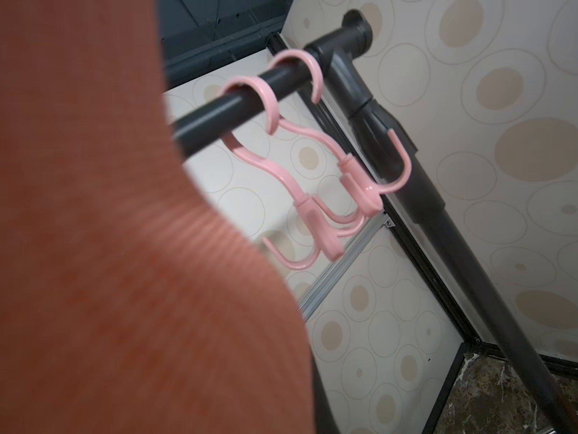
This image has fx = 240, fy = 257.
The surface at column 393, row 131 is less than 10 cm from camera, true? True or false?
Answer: false
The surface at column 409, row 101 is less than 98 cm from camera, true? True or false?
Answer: true
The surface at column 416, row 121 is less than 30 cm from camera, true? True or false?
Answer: false
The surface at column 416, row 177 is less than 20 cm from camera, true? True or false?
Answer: true
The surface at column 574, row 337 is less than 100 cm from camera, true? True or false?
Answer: true
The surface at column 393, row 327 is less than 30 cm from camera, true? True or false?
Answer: false
